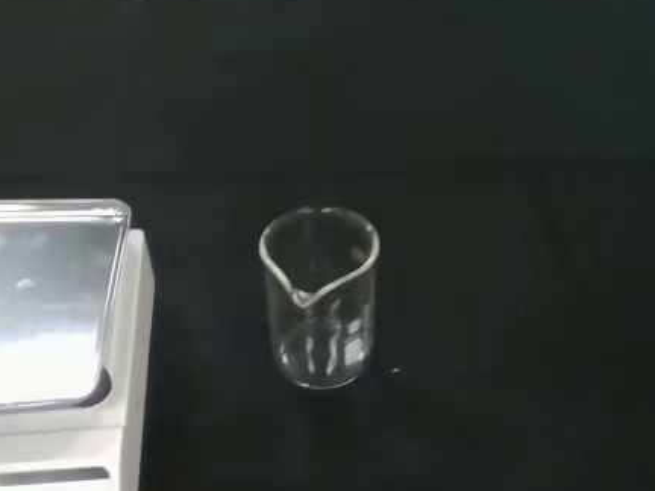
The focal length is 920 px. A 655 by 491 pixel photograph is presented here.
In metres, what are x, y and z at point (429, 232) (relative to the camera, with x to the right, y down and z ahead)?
(0.074, -0.009, 0.668)

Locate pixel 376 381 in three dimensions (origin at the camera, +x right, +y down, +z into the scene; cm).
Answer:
(3.0, 8.4, 57.3)

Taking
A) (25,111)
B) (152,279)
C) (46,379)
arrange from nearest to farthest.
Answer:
(46,379) < (152,279) < (25,111)

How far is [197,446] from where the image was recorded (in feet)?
1.766

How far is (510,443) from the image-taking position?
0.541 metres

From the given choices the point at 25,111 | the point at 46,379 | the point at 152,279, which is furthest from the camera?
the point at 25,111

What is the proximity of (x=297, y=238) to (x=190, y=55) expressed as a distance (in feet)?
1.105

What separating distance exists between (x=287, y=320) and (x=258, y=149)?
234mm

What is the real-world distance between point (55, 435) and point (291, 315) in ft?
0.470

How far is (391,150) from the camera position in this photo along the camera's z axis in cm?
73.6

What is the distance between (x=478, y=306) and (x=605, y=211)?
0.140 meters

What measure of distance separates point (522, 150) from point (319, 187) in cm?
16.6

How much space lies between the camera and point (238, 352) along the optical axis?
0.588 meters

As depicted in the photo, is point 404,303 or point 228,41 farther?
point 228,41

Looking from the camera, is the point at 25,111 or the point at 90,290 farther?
the point at 25,111

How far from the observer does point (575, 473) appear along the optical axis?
0.528 m

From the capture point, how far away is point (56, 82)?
0.801 meters

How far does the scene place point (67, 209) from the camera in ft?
1.860

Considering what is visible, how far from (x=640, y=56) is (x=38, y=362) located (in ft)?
1.954

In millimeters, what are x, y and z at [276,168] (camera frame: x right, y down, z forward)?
(-40, -60, 719)

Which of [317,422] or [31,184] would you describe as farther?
[31,184]

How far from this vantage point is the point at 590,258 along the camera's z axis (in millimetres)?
650

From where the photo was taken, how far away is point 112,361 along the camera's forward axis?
50.7cm
